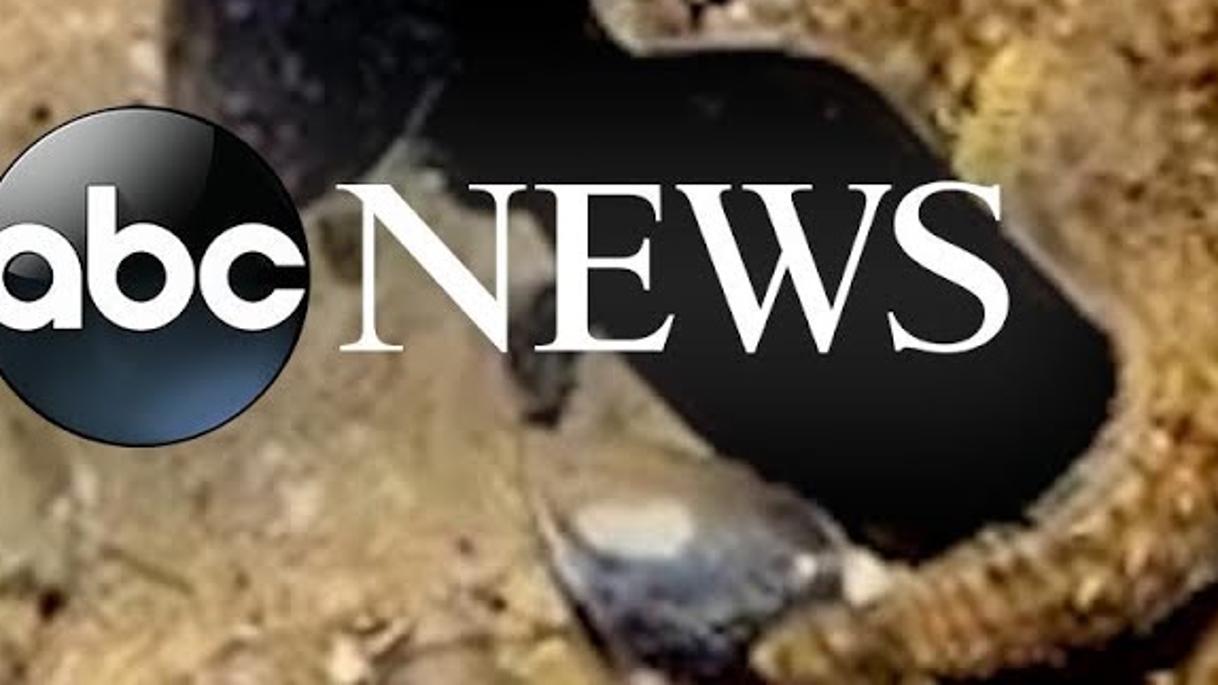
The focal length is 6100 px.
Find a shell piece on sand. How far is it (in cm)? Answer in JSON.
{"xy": [684, 560], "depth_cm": 80.8}
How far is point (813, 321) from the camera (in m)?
0.818
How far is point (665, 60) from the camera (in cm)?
81.3
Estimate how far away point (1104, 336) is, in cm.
79.6
